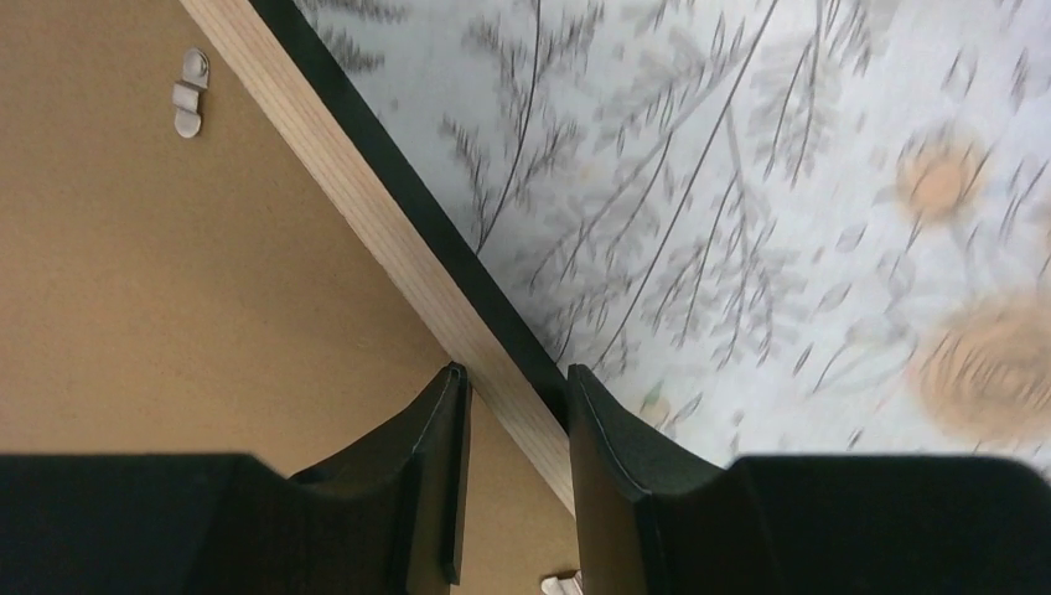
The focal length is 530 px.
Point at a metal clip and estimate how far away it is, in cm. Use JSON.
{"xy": [187, 89], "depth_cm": 14.0}
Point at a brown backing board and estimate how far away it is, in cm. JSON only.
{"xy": [210, 322], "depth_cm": 16.6}
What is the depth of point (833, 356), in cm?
14.0
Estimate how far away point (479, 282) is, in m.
0.149
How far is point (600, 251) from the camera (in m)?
0.144
